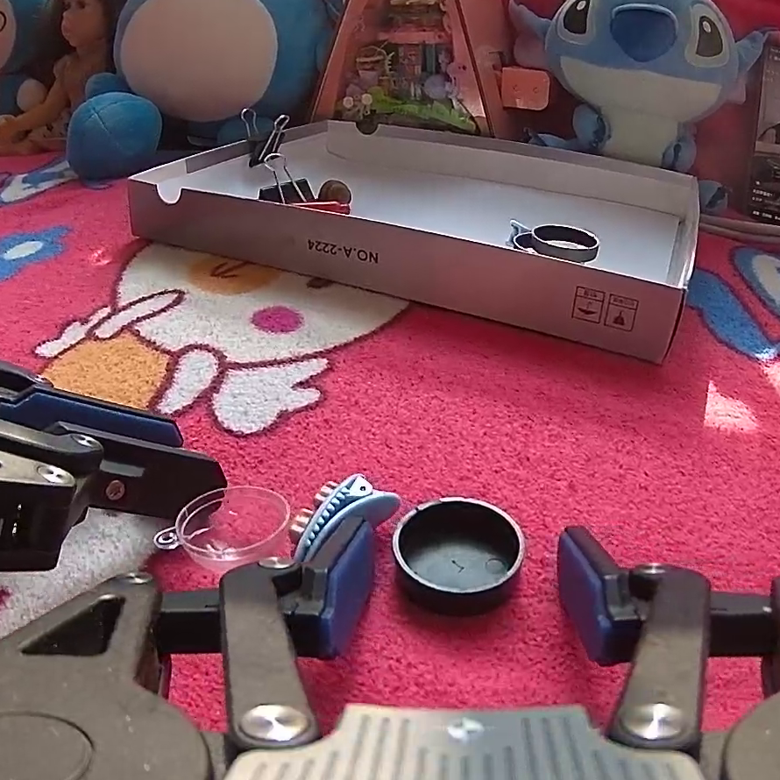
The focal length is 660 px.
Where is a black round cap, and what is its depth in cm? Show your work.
Position in the image: (458, 554)
Endpoints: (393, 556), (524, 556)
Apparent span = 524 - 393 = 131 px
Physical span: about 3.3 cm
Depth = focal length * physical span / apparent span = 660 * 3.3 / 131 = 16.6 cm
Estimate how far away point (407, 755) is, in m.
0.05
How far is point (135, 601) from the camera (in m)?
0.08
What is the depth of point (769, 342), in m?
0.29
